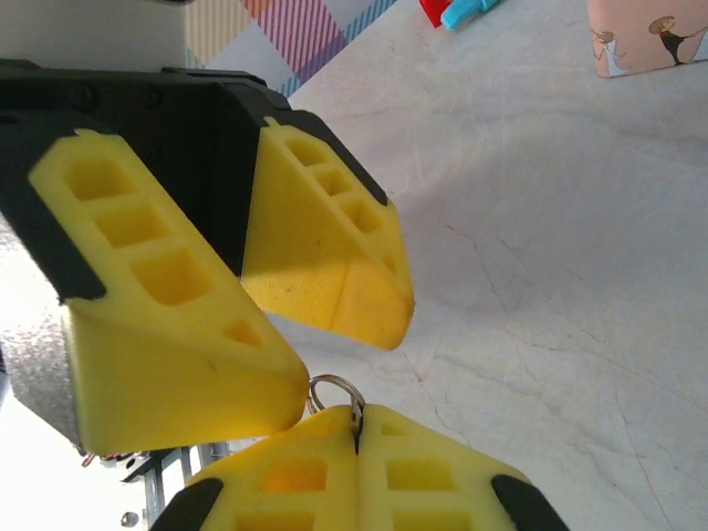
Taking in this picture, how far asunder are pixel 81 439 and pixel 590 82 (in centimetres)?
36.6

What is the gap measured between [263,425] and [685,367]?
8.46 inches

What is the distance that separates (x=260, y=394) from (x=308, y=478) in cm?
1.7

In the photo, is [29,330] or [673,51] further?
[673,51]

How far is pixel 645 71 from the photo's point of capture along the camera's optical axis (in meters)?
0.292

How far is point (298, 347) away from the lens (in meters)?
0.336

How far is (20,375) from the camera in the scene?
0.268 ft

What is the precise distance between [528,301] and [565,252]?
0.124 feet

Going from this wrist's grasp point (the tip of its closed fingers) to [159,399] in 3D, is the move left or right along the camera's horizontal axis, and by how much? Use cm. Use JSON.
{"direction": "left", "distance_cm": 3.1}

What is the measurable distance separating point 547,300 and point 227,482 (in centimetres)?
23.1

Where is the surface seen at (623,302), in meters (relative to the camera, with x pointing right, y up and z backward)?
(0.146, -0.019, -0.229)

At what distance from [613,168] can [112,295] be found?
11.64 inches

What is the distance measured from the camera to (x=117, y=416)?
0.221 ft

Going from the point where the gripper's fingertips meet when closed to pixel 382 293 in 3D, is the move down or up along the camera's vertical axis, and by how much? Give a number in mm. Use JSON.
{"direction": "up", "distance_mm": 29}

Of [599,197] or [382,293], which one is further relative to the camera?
[599,197]

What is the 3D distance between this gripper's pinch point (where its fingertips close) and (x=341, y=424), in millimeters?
13

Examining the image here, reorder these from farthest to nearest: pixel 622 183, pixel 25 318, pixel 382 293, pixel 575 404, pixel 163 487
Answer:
pixel 163 487 → pixel 622 183 → pixel 575 404 → pixel 382 293 → pixel 25 318

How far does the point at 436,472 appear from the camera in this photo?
0.071m

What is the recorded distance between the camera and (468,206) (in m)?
0.317

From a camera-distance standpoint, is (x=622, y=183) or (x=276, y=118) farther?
(x=622, y=183)

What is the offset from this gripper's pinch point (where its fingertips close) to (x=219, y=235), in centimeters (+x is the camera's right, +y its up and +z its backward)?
(-4.3, 4.5, -4.6)

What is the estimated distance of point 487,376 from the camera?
248 millimetres

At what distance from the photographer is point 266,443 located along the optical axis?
2.95 inches

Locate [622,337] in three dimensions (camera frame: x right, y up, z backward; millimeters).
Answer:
(140, -36, -221)

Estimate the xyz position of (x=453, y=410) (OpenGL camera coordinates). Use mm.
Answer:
(60, -83, -248)

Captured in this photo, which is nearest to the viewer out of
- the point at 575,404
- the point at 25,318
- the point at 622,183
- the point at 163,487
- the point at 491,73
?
the point at 25,318

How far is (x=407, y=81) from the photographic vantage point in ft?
1.433
